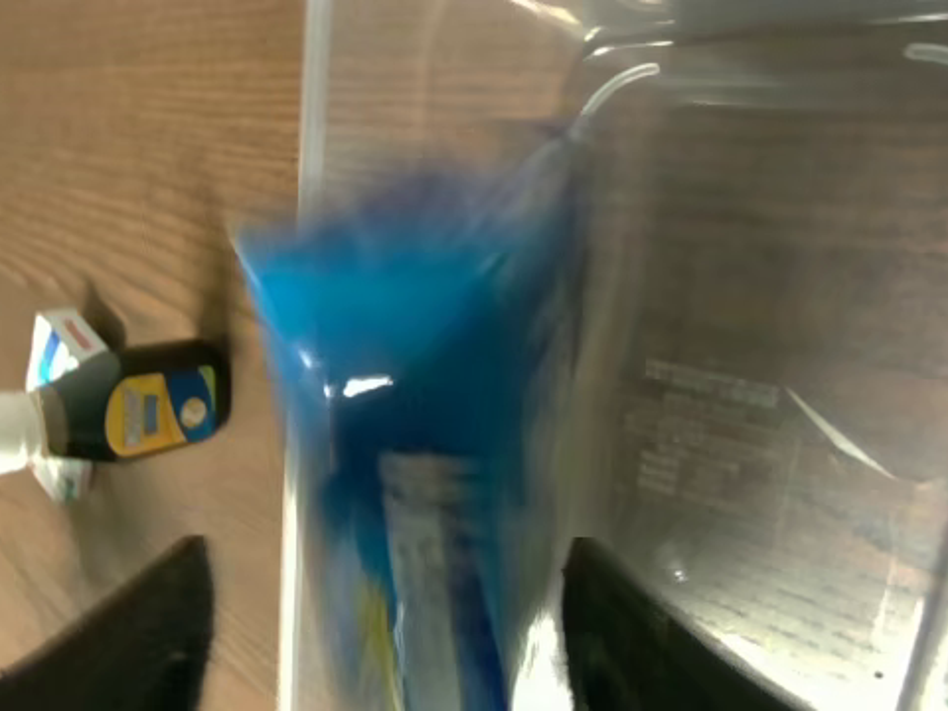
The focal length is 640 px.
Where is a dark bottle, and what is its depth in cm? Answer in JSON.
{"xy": [141, 403], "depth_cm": 27.8}
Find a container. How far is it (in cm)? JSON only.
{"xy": [794, 445], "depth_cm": 16.8}
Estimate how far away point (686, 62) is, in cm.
17.2
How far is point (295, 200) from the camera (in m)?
0.273
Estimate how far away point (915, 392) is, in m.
0.151
